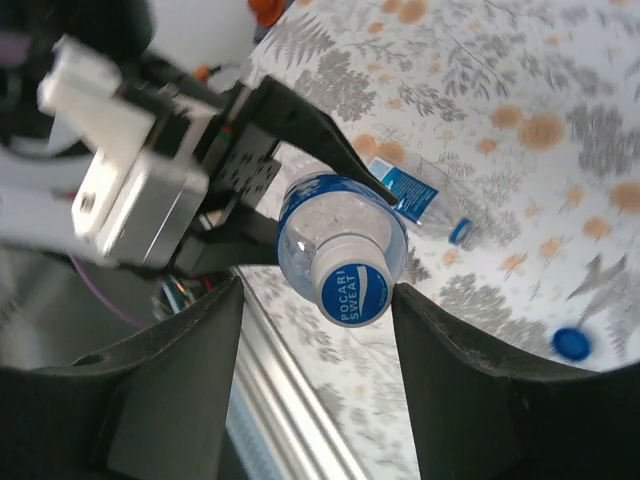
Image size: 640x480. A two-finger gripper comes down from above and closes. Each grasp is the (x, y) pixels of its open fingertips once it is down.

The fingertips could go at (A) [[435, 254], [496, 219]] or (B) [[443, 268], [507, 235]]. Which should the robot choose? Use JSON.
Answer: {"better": "A", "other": "slips"}

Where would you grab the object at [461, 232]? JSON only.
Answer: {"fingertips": [[447, 265], [479, 208]]}

